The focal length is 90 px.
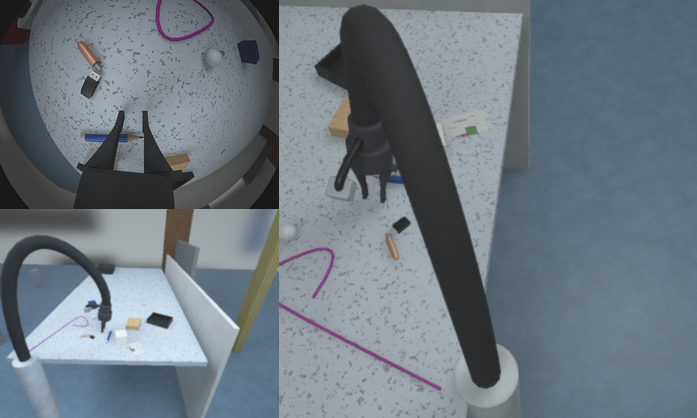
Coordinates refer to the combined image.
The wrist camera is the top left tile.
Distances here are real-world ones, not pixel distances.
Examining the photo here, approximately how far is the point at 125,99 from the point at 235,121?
1.096 feet

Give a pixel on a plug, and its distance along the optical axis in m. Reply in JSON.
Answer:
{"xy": [90, 84], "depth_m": 0.108}

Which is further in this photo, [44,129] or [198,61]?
[44,129]

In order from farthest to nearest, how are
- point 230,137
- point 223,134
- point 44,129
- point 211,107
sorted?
point 44,129
point 230,137
point 223,134
point 211,107

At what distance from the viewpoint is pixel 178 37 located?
9.7 centimetres

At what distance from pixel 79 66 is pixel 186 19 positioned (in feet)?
0.570

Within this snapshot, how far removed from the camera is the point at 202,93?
13.6 cm

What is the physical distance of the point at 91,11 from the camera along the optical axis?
73 millimetres

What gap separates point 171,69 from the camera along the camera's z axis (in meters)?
0.118

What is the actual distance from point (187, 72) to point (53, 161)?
2575mm

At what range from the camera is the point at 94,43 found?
3.75 inches

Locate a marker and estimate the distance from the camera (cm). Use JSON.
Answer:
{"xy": [103, 136], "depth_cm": 13.7}

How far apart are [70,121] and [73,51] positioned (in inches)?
4.48

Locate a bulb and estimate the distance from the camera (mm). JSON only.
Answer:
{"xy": [214, 56], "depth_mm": 90}

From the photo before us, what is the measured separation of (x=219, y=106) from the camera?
0.497 ft

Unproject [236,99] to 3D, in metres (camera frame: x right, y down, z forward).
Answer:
(0.251, -0.013, 0.152)

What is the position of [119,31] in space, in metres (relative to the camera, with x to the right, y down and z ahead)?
(-0.026, -0.094, 0.093)

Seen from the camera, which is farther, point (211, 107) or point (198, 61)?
point (211, 107)

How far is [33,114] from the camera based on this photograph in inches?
29.22

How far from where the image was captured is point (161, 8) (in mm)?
81
